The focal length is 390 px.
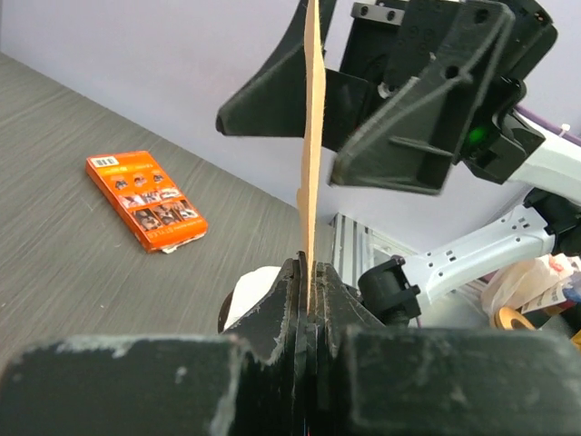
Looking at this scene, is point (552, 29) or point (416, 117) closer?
point (416, 117)

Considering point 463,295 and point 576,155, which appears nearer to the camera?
point 576,155

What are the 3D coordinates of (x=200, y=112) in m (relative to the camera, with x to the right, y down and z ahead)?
(-0.168, -0.198, 0.748)

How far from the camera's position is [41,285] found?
0.46m

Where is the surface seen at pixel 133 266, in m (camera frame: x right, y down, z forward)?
(-0.204, 0.064, 0.528)

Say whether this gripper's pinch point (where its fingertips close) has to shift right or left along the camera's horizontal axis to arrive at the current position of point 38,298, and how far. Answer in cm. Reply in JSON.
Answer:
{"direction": "left", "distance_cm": 28.1}

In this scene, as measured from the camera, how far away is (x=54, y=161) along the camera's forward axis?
590 mm

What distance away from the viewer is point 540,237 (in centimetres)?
47.3

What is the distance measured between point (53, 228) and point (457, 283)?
0.53 metres

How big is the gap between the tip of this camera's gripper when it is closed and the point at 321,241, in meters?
0.62

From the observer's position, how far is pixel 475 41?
18.8 cm

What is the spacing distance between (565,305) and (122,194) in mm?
870

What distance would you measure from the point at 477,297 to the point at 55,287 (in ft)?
2.71

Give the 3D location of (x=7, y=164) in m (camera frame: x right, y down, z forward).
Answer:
(-0.379, -0.071, 0.549)

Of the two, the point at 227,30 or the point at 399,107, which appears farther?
the point at 227,30

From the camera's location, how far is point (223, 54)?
0.69 metres

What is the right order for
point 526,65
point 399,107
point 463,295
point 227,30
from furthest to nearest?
point 463,295 > point 227,30 > point 526,65 > point 399,107

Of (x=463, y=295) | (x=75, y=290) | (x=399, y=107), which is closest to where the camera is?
(x=399, y=107)

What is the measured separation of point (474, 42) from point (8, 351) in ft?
1.55

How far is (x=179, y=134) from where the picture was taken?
779 mm

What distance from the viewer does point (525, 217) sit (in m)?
0.49

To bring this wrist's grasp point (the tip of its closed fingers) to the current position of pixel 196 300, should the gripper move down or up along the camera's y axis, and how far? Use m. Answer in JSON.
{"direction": "down", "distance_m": 0.092}

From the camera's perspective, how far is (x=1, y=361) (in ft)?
1.27

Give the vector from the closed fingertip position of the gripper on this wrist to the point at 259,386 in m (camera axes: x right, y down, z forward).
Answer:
(-0.011, 0.002, -0.102)

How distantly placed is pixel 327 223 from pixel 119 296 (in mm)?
485

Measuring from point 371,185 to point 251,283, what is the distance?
0.467ft

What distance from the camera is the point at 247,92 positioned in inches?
8.82
